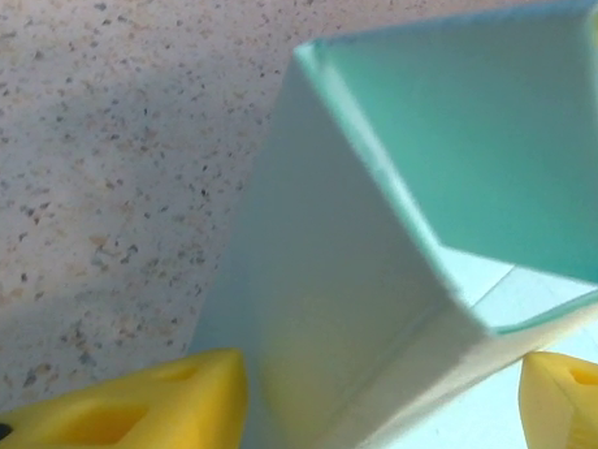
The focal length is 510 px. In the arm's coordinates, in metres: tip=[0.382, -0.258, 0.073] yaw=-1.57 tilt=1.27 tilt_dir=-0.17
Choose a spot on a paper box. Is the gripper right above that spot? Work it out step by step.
Paper box: pixel (350, 309)
Where the gripper would land: (382, 376)
Gap right in the image ~ -0.019 m
Gap up in the image ~ -0.005 m (as if seen from straight overhead; perspective puts the point's pixel above the landing spot)
Image right, in the arm's axes = (cos(yaw), sin(yaw)) = (cos(-1.57), sin(-1.57)) = (0.001, -1.000)
Image up, in the arm's axes = (-sin(yaw), cos(yaw)) = (1.000, 0.001)
Move = gap right * image right + gap up * image up = -0.019 * (0.001, -1.000) + (-0.005) * (1.000, 0.001) = (-0.005, 0.019) m
Target = tip + move = (0.382, -0.258) + (-0.005, 0.019) = (0.377, -0.239) m
Length of the move = sqrt((-0.005)**2 + 0.019**2) = 0.01965 m
Lined up (within 0.02 m)? 0.01965 < 0.02, so yes
